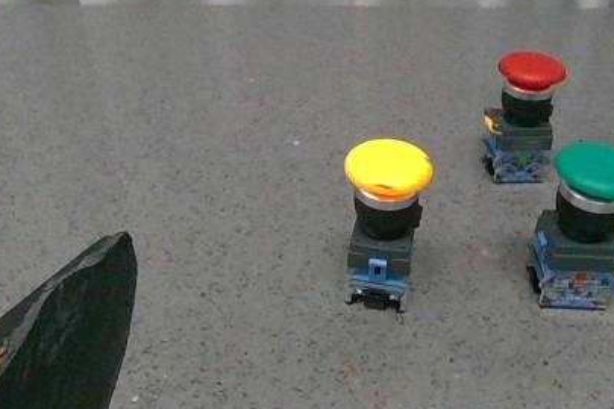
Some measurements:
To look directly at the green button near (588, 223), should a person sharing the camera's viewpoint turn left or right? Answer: right
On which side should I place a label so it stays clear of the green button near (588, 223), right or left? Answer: left
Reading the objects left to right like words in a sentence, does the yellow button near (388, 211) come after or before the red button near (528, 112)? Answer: before
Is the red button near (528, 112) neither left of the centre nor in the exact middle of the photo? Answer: yes
